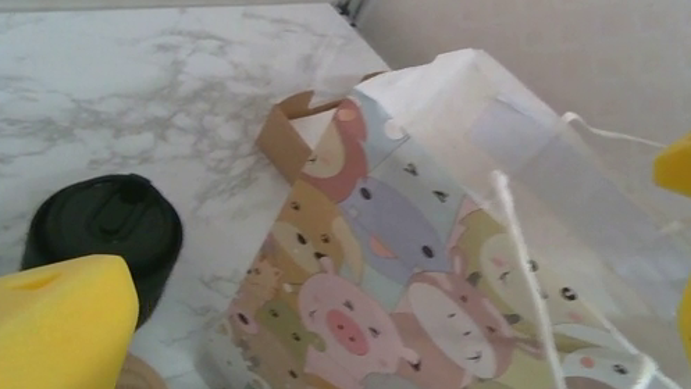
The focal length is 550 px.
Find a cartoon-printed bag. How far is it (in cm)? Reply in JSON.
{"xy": [391, 327], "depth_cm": 25.1}
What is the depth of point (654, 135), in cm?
66.1
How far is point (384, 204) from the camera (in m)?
0.232
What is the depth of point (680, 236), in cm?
27.7
